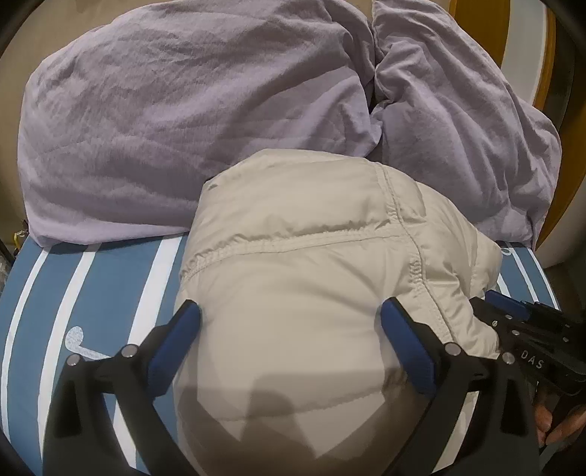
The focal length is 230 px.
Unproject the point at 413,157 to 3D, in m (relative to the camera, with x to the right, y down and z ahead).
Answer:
(0.156, -0.105, 0.256)

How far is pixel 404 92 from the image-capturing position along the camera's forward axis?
8.80 inches

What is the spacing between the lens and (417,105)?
0.712ft

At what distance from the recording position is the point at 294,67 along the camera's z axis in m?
0.196

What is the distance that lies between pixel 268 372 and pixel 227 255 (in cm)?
6.9

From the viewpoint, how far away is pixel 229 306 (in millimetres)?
111

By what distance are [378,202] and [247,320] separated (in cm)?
10.4

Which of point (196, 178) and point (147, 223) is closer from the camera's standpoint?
point (196, 178)

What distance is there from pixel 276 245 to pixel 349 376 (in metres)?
0.078

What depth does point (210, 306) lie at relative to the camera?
117mm

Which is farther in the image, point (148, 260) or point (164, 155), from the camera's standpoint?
point (148, 260)

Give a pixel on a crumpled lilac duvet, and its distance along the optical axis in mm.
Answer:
(179, 127), 190 mm

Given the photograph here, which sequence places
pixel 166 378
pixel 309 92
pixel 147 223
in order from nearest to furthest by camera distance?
pixel 166 378 → pixel 309 92 → pixel 147 223

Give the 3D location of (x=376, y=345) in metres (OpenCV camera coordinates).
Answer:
(0.041, 0.053, 0.100)

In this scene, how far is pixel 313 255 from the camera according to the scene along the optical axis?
0.400 ft

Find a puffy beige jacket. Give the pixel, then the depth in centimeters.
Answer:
[311, 258], 12.1 centimeters

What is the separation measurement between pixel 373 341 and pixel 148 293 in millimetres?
234

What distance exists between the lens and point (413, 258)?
12.2 centimetres

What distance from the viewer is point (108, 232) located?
237 mm
